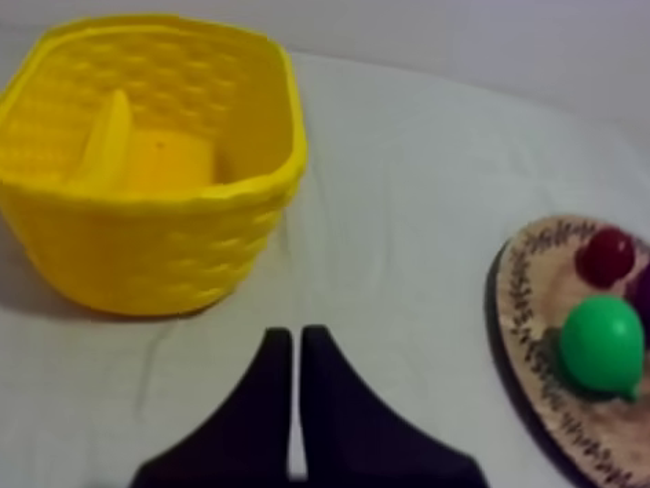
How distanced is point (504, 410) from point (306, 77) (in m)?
0.449

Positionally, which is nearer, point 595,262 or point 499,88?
point 595,262

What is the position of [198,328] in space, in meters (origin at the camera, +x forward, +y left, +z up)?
(0.337, 0.081, -0.055)

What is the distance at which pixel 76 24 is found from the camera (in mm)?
368

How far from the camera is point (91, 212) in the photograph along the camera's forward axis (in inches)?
9.57

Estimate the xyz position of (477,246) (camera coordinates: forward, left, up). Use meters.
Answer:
(0.466, -0.137, -0.002)

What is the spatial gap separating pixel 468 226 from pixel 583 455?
0.239 meters

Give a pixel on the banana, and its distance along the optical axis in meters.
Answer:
(109,130), 0.428 meters

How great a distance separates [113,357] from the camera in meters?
0.305

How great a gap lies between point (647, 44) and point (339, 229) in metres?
0.613

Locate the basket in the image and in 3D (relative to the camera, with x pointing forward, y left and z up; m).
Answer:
(157, 248), at (0.275, 0.089, -0.002)

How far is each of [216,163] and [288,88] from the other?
0.409 feet

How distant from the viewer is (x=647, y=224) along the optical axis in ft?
1.902

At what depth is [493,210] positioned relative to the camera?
0.516 m

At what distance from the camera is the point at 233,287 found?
34.2 centimetres

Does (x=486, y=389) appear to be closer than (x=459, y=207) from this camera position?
Yes

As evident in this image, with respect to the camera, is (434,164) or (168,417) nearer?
(168,417)

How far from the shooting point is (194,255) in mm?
290

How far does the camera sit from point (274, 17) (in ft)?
2.062
